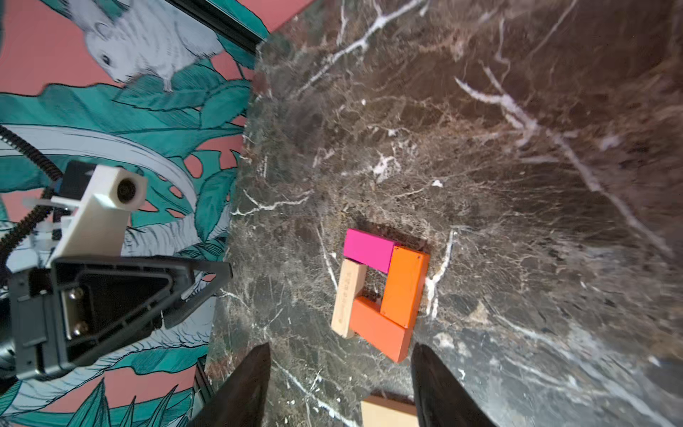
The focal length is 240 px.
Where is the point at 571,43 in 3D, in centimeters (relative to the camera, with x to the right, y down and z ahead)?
(15.4, -10.8, 15.7)

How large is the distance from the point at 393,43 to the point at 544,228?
22.5 cm

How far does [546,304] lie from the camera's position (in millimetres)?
153

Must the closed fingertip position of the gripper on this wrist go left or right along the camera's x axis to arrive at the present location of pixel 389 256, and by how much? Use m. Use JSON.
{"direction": "right", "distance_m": 0.047}

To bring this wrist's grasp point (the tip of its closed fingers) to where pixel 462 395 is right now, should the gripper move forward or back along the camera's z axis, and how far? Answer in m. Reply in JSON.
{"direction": "back", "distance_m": 0.028}

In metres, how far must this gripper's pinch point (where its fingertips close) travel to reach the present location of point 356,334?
0.18

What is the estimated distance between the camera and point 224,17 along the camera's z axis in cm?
49.9

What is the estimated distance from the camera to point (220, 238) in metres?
0.59

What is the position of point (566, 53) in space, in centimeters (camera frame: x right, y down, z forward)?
(15.2, -10.3, 15.9)

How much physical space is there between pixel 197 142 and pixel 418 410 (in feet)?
1.96

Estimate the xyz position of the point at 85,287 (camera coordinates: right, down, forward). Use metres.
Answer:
(-0.165, 0.041, 0.156)

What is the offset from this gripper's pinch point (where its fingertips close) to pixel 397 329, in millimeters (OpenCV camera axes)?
(51, 38, 112)

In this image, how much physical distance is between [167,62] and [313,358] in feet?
1.87

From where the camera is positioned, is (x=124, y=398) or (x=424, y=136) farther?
(x=124, y=398)

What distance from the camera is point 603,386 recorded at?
0.435 ft

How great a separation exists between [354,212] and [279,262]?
0.17 meters

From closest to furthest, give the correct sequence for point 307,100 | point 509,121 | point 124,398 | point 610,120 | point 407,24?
point 610,120 → point 509,121 → point 407,24 → point 307,100 → point 124,398

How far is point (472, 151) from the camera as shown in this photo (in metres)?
0.19

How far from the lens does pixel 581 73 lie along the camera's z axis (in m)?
0.15

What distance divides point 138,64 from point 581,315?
678 mm

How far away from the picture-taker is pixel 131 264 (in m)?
0.16

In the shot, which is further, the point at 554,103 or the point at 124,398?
the point at 124,398

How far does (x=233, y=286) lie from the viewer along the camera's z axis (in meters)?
0.49

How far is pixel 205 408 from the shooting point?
0.06 meters

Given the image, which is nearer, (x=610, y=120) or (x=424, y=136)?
(x=610, y=120)

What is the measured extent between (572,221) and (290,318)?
1.045ft

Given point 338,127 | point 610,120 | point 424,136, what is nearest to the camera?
point 610,120
